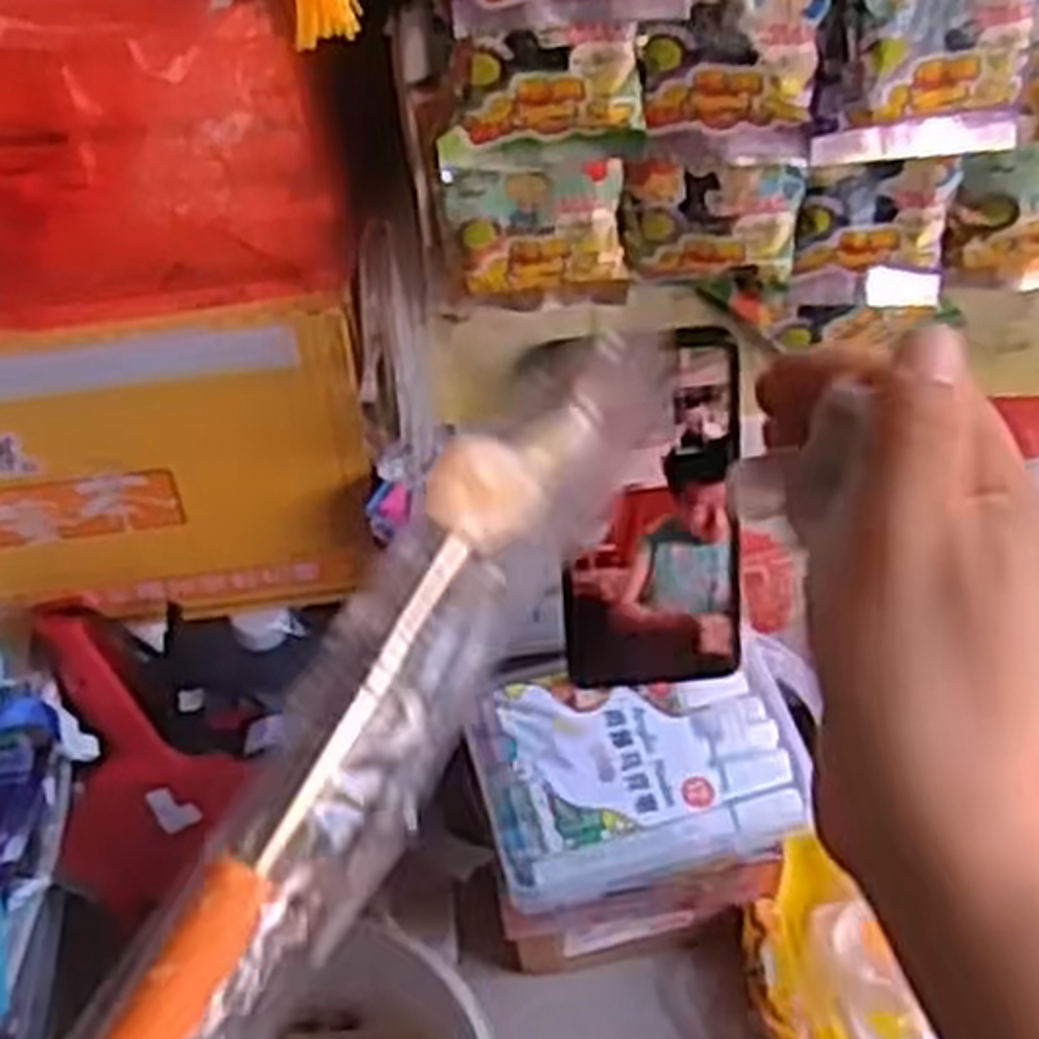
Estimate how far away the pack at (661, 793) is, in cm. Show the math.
Edges: (486, 811), (800, 734)
Actual span ≈ 14.1 cm
Span in pixels = √((800 - 486)² + (811 - 734)²) = 323 px
Focal length ≈ 1440 px
Depth = focal length · actual span / span in pixels = 1440 · 14.1 / 323 = 62.9 cm
